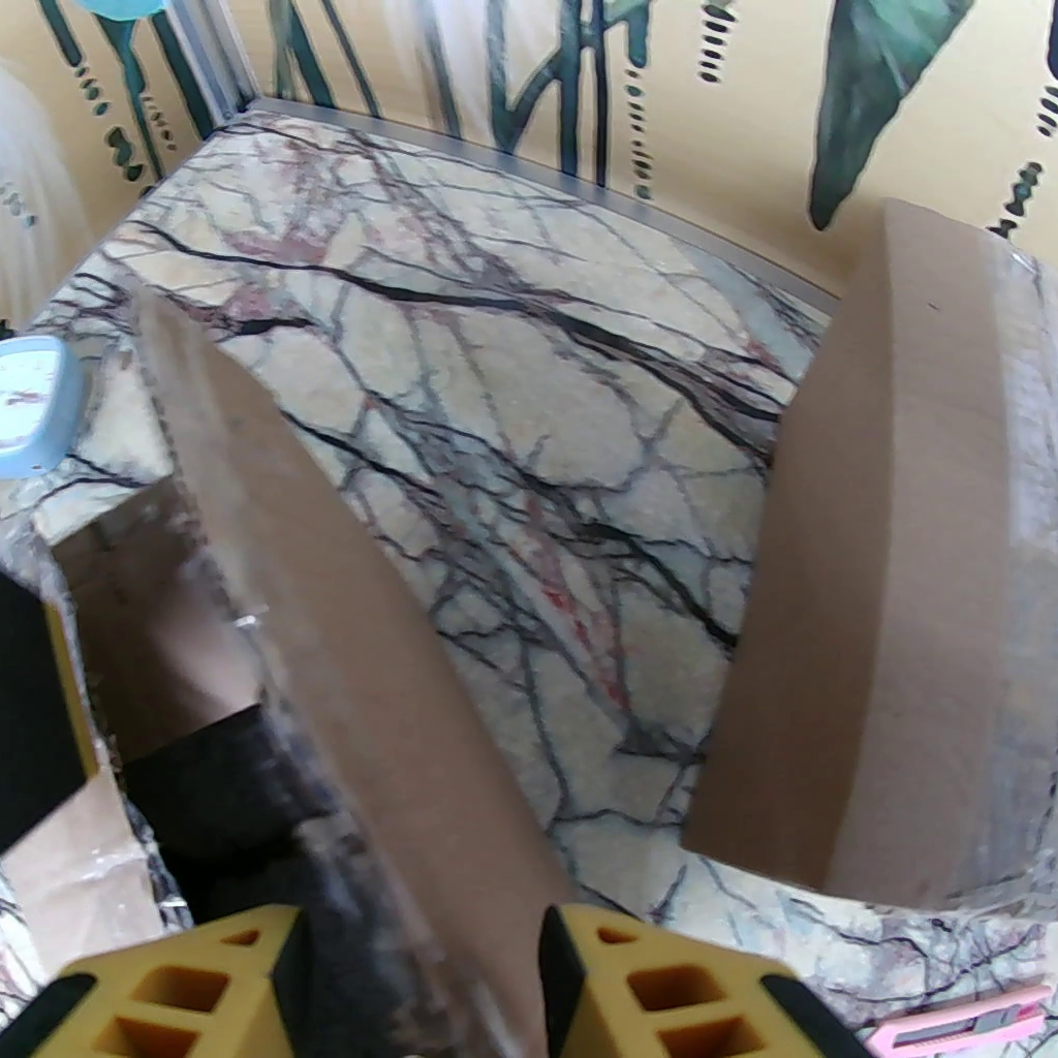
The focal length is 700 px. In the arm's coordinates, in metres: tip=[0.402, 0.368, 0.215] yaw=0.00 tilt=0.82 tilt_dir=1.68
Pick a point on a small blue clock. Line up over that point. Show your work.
Small blue clock: at (16, 409)
Where the gripper would land: (496, 806)
Gap right in the picture ~ -0.293 m
Gap up in the picture ~ 0.221 m
Picture right, in the arm's axes = (cos(yaw), sin(yaw)) = (cos(0.00), sin(0.00)) = (1.000, 0.000)
Picture up, in the arm's axes = (-sin(yaw), cos(yaw)) = (0.000, 1.000)
Move = gap right * picture right + gap up * picture up = -0.293 * (1.000, 0.000) + 0.221 * (0.000, 1.000) = (-0.293, 0.221) m
New position = tip + move = (0.402, 0.368) + (-0.293, 0.221) = (0.109, 0.589) m
Distance to move = sqrt((-0.293)**2 + 0.221**2) = 0.367 m
Already lined up (within 0.02 m)? 0.367 >= 0.02, so no
